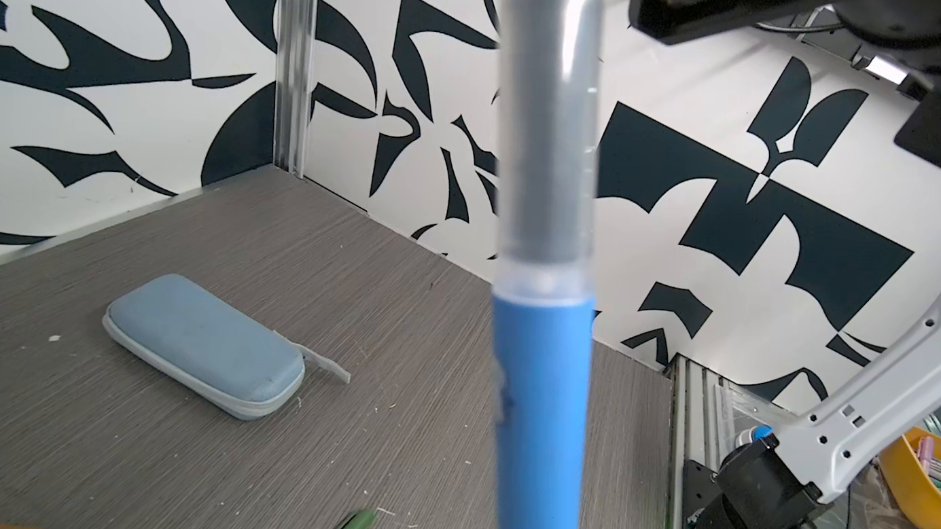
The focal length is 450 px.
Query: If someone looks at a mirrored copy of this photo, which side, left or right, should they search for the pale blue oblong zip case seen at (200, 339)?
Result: right
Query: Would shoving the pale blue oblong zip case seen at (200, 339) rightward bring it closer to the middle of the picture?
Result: yes
